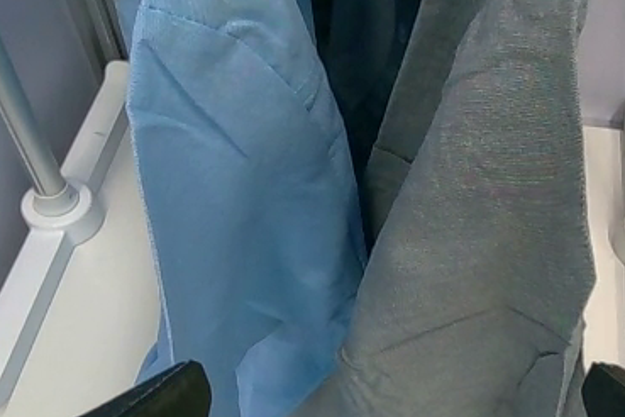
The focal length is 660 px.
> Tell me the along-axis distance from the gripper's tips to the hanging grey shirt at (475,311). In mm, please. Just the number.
80
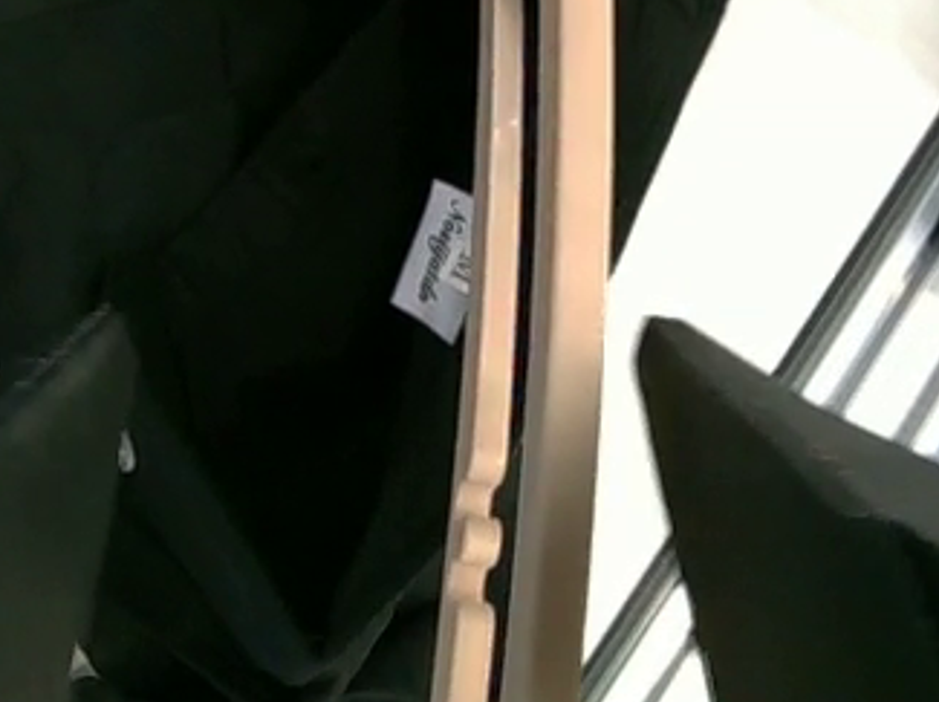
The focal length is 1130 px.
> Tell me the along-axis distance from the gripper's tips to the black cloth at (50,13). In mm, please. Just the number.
175
